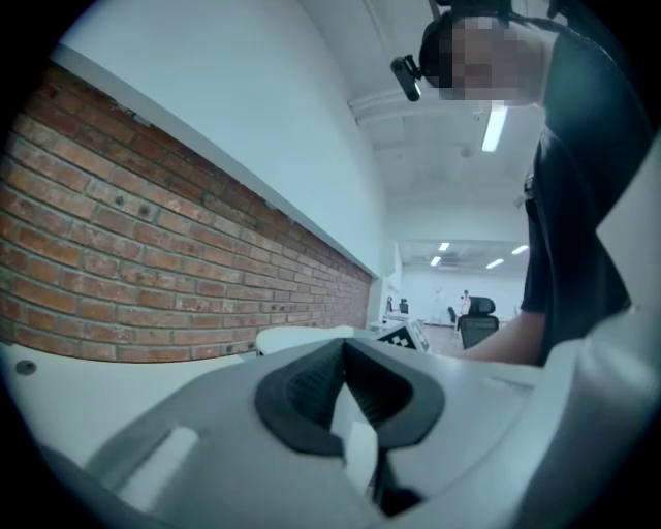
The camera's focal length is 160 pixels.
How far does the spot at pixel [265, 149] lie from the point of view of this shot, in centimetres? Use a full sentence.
The camera is separated from the spot at pixel [265, 149] by 45.7 cm.
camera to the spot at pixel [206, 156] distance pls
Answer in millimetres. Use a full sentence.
The z-distance from the camera to the spot at pixel [206, 156] is 341 mm.
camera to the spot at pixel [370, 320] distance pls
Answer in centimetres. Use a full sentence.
The distance between the lens and the spot at pixel [370, 320] is 217.7 cm.
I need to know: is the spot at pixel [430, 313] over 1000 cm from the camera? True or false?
false
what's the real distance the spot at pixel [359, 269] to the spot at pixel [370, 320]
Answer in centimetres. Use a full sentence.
Measured in 3D, the distance from the spot at pixel [359, 269] to the spot at pixel [370, 320] is 88.6 cm.
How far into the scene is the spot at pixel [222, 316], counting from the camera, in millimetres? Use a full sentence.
Measured from the camera, the spot at pixel [222, 316] is 472 mm away.
